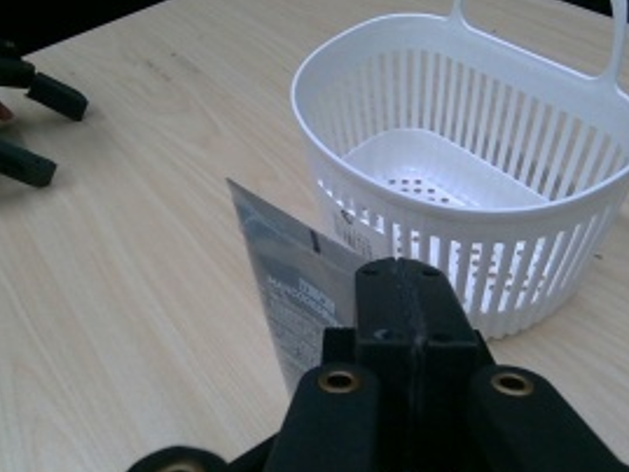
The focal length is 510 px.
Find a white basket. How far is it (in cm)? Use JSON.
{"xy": [597, 209], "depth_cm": 19.1}
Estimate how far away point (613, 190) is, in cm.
18.6
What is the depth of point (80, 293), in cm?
30.1
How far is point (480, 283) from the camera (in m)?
0.211
